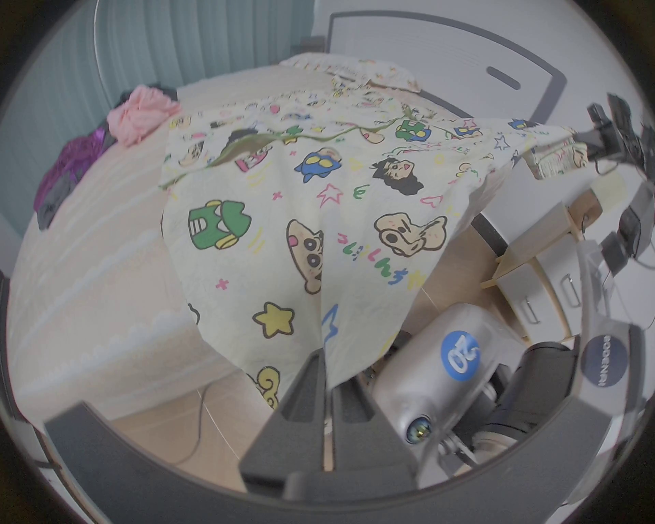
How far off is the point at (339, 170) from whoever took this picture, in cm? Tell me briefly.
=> Relative to the camera, the point at (339, 170) sits at a depth of 15.0 centimeters.
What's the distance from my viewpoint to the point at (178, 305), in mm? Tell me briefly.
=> The estimated depth of the point at (178, 305) from the camera is 102 millimeters.
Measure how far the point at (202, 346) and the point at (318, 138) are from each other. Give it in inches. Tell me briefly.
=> As the crow flies, the point at (202, 346) to the point at (318, 138) is 9.9 inches.
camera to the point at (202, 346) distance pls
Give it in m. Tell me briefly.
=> From the lens, the point at (202, 346) is about 0.127 meters away.
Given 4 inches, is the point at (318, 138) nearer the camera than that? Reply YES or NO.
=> NO
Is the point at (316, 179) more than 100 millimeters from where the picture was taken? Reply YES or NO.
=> YES
